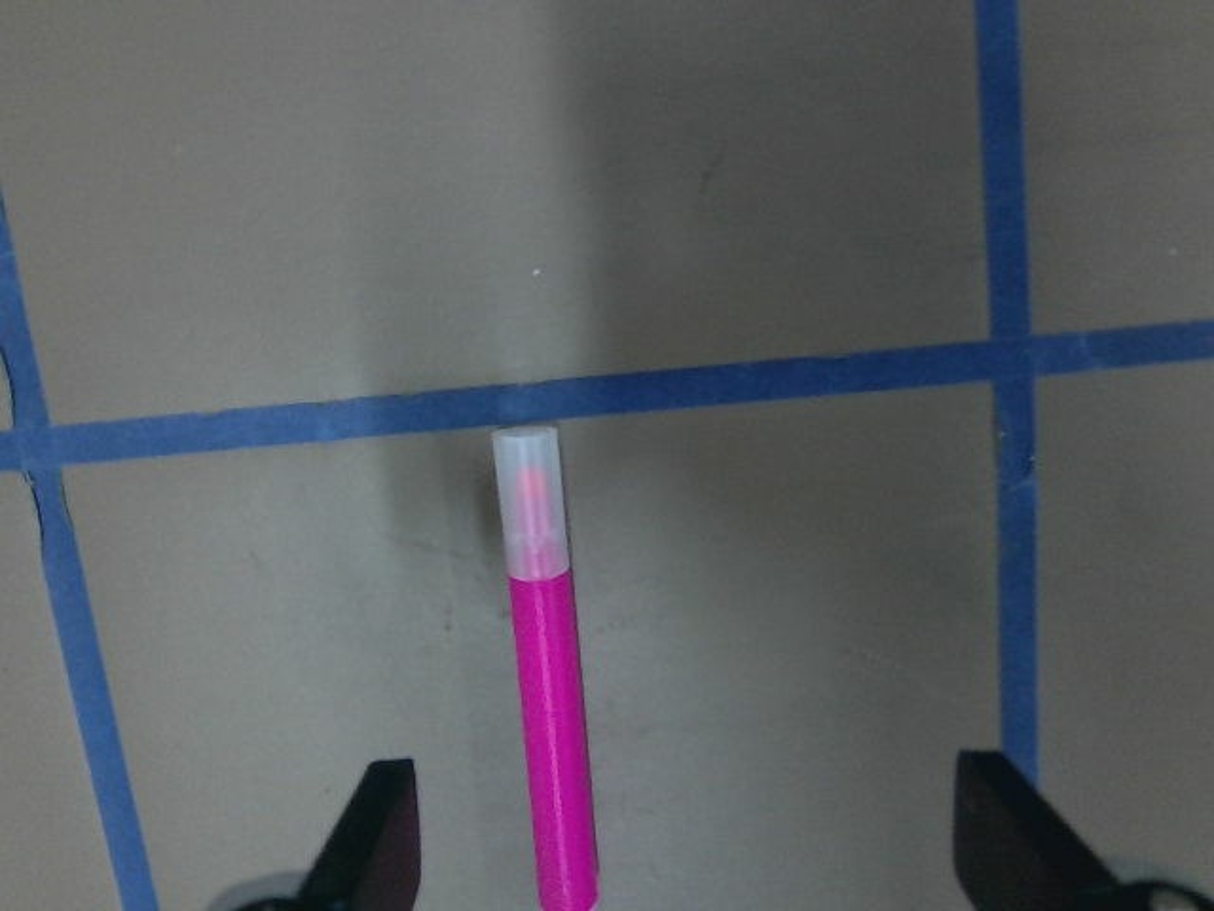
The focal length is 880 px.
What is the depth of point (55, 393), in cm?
21.5
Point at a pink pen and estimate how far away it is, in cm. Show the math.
Position in the image: (551, 743)
Edges: (516, 673), (579, 667)
Size in pixels = sqrt((579 - 516)**2 + (673 - 667)**2) = 63 px
Real size ~ 1.6 cm
Distance = focal length * real size / size in pixels = 880 * 1.6 / 63 = 22.3 cm
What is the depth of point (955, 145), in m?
0.21
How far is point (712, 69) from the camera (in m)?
0.20
